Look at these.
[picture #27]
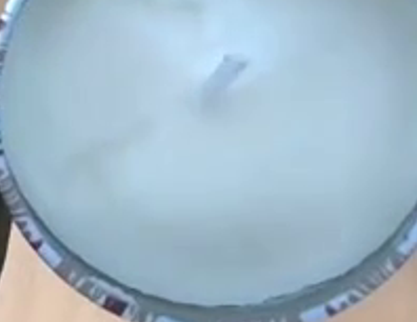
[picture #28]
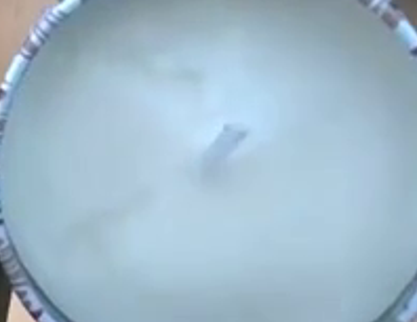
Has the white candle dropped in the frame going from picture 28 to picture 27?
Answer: no
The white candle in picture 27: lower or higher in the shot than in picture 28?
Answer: higher
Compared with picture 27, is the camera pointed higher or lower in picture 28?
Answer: higher
